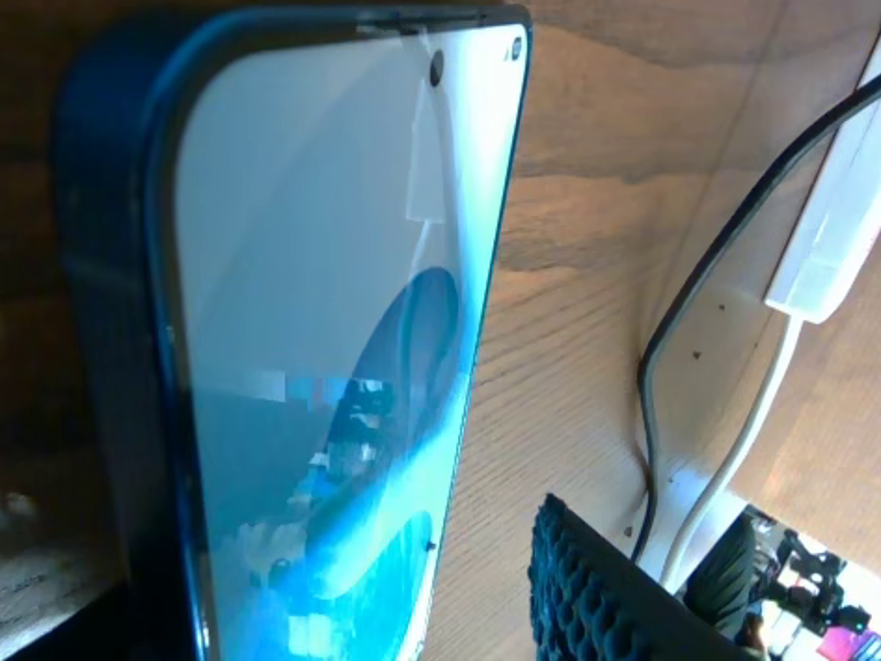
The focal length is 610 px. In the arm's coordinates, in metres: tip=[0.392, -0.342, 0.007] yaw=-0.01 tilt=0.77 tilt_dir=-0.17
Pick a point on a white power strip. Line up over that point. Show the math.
White power strip: at (880, 140)
Going straight down, the gripper lands at: (364, 526)
Offset right in the image ≈ 0.274 m
Offset up in the image ≈ 0.015 m
Image right, in the arm's axes = (cos(yaw), sin(yaw)) = (cos(-0.01), sin(-0.01)) = (1.000, -0.010)
Image up, in the arm's axes = (-sin(yaw), cos(yaw)) = (0.010, 1.000)
Move = offset right · image right + offset up · image up = 0.274 · (1.000, -0.010) + 0.015 · (0.010, 1.000) = (0.274, 0.012) m
Goal = tip + move = (0.392, -0.342) + (0.274, 0.012) = (0.666, -0.330) m
Distance to move = √(0.274² + 0.012²) = 0.274 m
Lined up to begin with (within 0.02 m)? 0.274 ≥ 0.02, so no
